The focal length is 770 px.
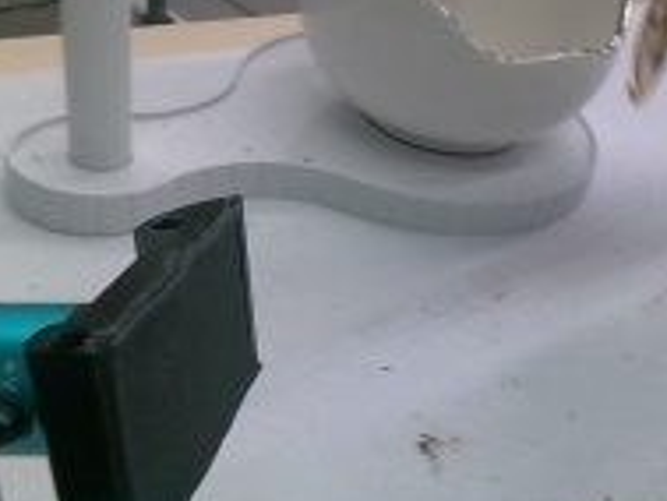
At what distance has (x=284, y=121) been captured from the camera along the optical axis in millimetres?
321

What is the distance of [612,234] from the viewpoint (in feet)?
1.027

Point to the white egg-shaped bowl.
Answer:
(464, 8)

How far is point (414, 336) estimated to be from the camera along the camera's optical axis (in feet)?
0.810

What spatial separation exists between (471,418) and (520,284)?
7.2 cm

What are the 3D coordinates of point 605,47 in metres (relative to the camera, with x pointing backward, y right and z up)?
(-0.281, 0.105, 0.078)

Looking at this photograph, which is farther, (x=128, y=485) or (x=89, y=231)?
(x=89, y=231)

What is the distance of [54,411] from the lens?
0.241 feet

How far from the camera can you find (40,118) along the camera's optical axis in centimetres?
32.2

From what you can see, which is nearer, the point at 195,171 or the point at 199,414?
the point at 199,414

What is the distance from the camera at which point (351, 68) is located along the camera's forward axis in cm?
29.4

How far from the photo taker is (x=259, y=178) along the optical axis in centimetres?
29.5

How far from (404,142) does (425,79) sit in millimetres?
49

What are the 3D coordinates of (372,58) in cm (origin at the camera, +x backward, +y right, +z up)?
(-28.2, 1.5, 7.1)

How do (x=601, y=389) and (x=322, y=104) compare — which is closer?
(x=601, y=389)

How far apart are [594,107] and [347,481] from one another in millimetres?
302

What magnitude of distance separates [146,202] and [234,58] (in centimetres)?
11.7

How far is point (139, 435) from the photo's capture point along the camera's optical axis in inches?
3.02
